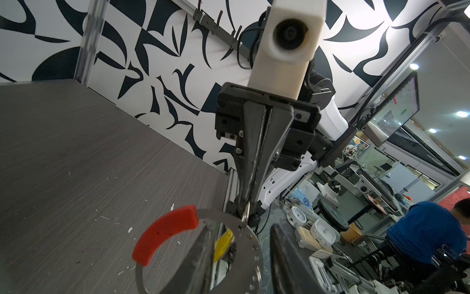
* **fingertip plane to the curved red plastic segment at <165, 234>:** 0.8 inches.
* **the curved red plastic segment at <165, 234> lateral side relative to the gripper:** Left.
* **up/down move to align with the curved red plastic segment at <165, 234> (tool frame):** Down by 1.1 inches.
